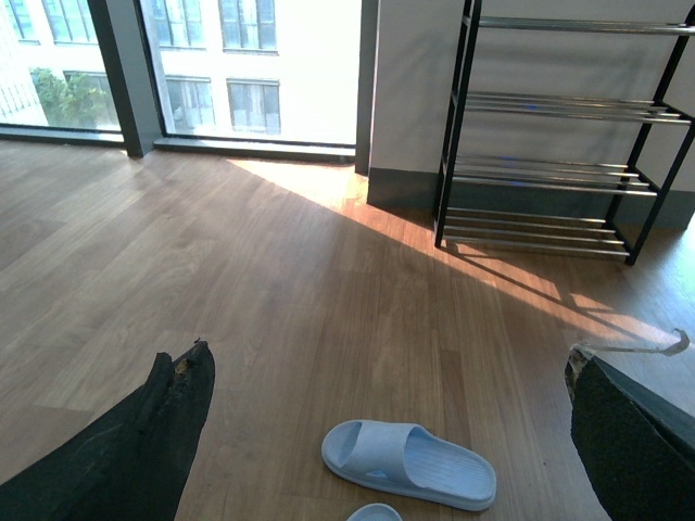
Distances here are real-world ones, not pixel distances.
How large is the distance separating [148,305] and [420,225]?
720mm

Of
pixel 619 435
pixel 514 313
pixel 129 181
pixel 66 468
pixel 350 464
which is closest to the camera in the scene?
pixel 66 468

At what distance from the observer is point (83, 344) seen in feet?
2.571

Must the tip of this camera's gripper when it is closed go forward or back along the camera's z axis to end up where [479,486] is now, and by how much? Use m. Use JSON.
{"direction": "forward", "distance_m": 0.458}

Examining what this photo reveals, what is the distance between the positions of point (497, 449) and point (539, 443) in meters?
0.066

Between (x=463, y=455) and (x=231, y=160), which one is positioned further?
(x=231, y=160)

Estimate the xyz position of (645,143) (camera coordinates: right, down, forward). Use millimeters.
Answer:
(832, -339, 1196)

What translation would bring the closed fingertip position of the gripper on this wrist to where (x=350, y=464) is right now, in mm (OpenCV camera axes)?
(-4, 245, 478)

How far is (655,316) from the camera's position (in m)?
0.884

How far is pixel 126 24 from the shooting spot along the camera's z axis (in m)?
1.517

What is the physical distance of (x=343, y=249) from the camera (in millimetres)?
1086

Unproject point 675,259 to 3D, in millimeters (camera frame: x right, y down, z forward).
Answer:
(833, -14, 1087)

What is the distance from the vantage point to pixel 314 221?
1.205 meters

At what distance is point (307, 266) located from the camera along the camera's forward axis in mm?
1011

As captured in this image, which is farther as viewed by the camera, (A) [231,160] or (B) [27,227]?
(A) [231,160]

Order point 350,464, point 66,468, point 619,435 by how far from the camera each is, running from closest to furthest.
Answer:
point 66,468 < point 619,435 < point 350,464

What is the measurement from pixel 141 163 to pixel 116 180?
0.574 feet

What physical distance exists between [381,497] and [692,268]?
0.981m

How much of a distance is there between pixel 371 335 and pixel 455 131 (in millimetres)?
573

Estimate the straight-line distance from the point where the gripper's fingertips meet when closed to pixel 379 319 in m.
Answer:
0.758

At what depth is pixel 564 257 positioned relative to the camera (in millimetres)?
1077

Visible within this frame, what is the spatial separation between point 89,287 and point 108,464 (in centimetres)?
100.8

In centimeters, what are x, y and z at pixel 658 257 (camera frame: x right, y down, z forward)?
(79.4, -2.0, 109.4)

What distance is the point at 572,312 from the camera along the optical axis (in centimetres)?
88.7

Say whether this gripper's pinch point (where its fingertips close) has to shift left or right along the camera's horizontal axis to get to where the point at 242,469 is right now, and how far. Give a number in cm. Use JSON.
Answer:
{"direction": "left", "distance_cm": 15.4}

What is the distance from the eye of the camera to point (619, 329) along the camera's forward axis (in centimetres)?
84.3

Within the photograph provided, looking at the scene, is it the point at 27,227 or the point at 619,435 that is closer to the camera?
the point at 619,435
